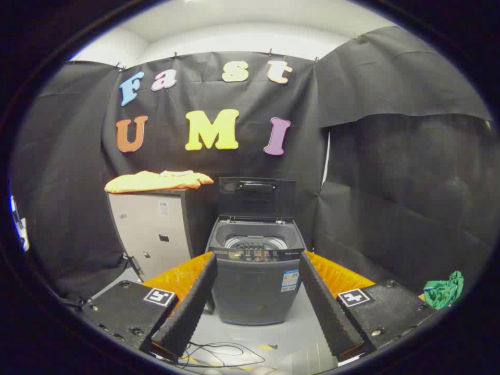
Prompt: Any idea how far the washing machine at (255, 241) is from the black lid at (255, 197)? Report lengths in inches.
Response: 10.0 in.

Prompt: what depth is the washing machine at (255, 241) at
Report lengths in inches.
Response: 31.4 in.

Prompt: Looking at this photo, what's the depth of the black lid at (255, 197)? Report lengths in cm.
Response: 81.5 cm.

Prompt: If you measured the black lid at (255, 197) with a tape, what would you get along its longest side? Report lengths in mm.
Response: 366 mm.

